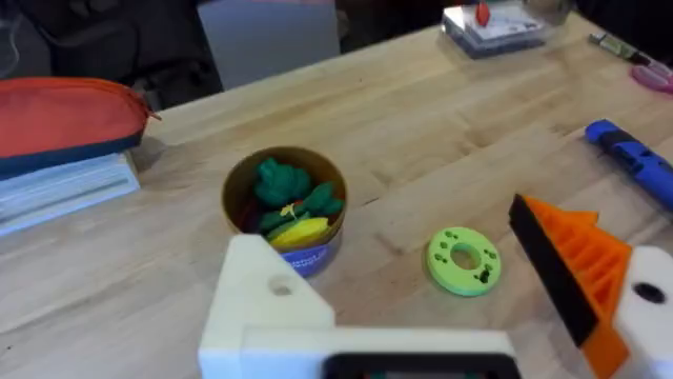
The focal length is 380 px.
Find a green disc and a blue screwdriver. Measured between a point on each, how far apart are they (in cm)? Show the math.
Green disc: pixel (463, 259), depth ≈ 48.7 cm
Blue screwdriver: pixel (633, 157), depth ≈ 57.5 cm
Difference across the image ≈ 31.8 cm
Depth difference = 57.5 − 48.7 = 8.8 cm
Straight-line distance = √(difference across the image² + depth difference²) = √(31.8² + 8.8²) = 33.0 cm
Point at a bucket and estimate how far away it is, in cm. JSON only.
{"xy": [285, 212], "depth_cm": 41.9}
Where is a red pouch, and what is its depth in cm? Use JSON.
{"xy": [63, 121], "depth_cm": 45.1}
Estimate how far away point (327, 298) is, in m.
0.45
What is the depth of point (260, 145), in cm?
59.4
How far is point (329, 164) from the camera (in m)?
0.45
